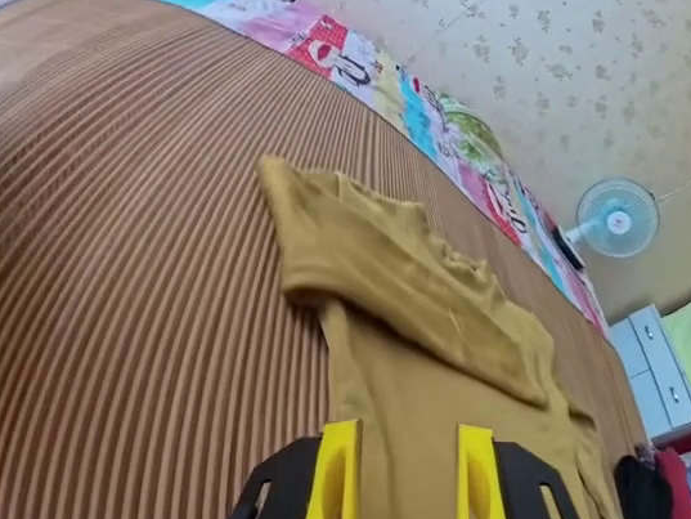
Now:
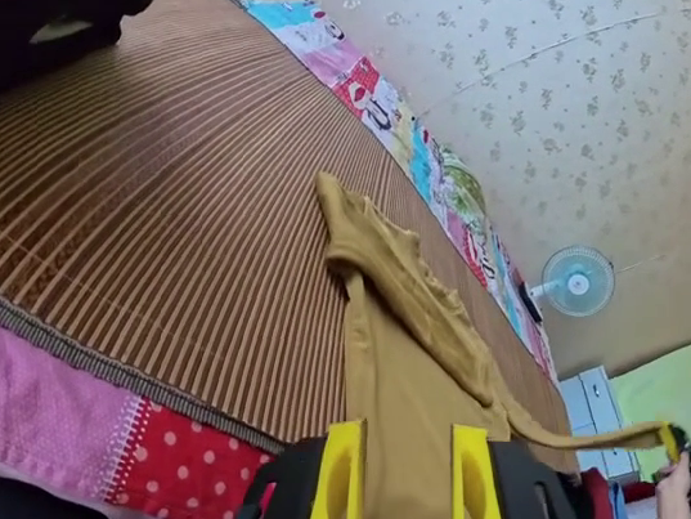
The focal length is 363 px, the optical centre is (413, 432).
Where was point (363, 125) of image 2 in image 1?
[333, 84]
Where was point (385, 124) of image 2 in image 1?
[363, 79]
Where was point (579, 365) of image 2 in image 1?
[628, 306]
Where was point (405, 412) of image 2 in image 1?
[441, 489]
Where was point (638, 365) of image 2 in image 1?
[690, 299]
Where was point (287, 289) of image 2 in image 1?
[223, 369]
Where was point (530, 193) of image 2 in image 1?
[547, 127]
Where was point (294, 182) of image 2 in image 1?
[230, 178]
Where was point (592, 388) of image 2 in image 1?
[644, 330]
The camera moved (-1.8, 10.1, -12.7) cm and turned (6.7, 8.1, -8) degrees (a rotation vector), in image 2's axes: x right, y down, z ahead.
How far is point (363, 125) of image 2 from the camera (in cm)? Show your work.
Same point in image 1: (333, 84)
Lens distortion: too large to triangulate
Estimated depth ≈ 63.6 cm
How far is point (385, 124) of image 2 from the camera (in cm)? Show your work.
Same point in image 1: (363, 79)
Lens distortion: too large to triangulate
Estimated depth ≈ 77.9 cm
